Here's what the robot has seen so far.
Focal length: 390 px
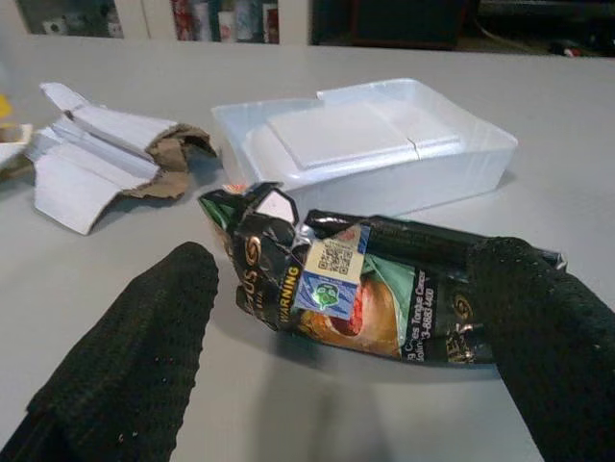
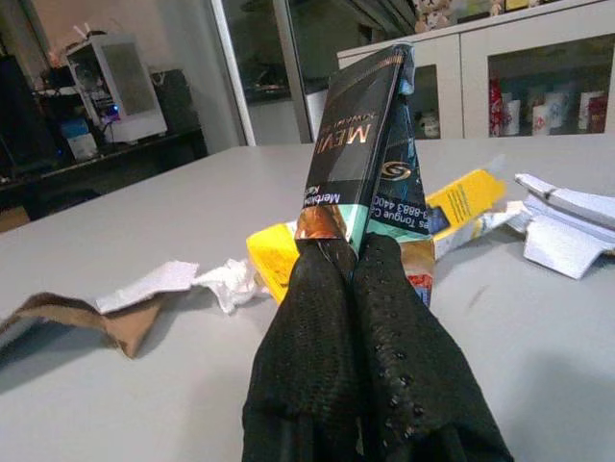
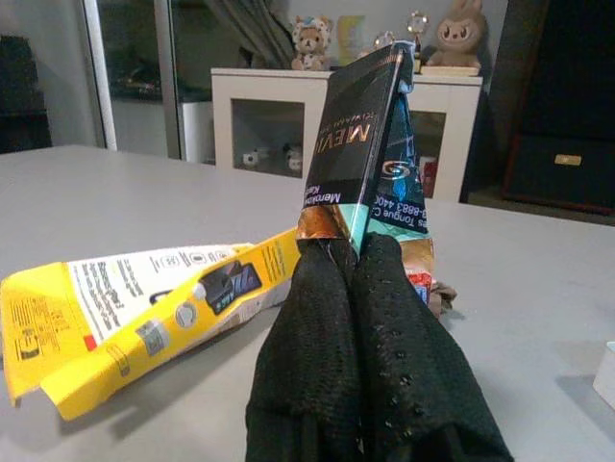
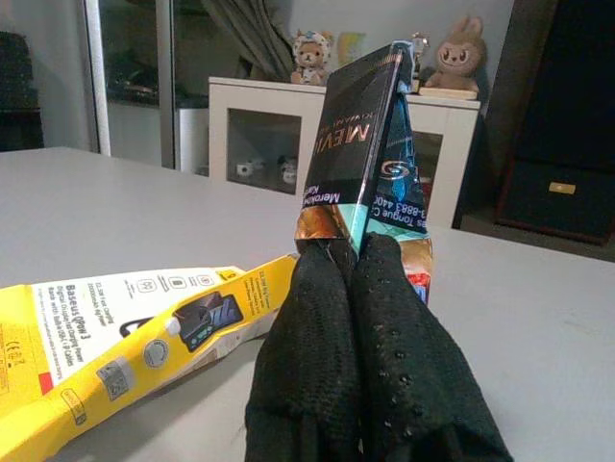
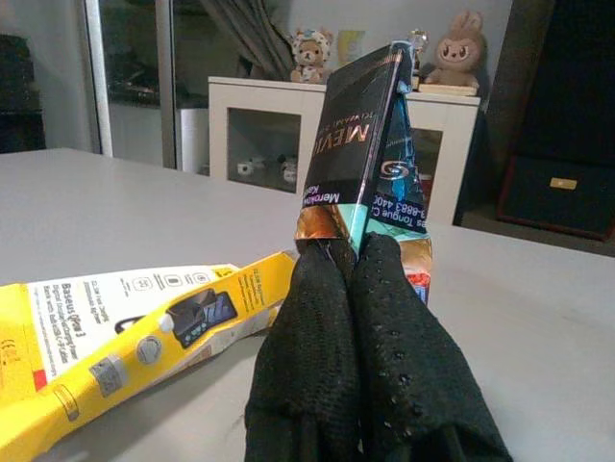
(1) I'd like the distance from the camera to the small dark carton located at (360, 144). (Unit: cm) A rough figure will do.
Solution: 11 cm
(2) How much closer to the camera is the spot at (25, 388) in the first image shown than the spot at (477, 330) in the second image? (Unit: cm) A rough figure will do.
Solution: 11 cm
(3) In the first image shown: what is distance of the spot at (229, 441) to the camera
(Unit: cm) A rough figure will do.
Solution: 12 cm
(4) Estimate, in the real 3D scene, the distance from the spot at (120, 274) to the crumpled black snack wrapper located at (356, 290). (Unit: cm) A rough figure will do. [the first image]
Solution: 11 cm
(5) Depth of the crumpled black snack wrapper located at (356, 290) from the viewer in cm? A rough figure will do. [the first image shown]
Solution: 13 cm
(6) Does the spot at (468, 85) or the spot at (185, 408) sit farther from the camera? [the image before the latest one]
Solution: the spot at (468, 85)
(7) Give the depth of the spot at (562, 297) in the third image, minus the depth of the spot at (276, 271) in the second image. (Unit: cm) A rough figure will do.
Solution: 6 cm
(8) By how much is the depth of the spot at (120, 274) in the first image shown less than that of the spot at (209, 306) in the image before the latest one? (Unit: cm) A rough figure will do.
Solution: 7 cm
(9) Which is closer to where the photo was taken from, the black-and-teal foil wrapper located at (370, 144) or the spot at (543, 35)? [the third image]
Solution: the black-and-teal foil wrapper located at (370, 144)
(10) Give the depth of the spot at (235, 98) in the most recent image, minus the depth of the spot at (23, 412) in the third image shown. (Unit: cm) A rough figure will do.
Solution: 93 cm
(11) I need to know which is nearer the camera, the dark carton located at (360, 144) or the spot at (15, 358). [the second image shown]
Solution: the dark carton located at (360, 144)
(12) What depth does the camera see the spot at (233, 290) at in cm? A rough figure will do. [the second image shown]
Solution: 31 cm
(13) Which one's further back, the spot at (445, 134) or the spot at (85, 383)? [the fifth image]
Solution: the spot at (445, 134)
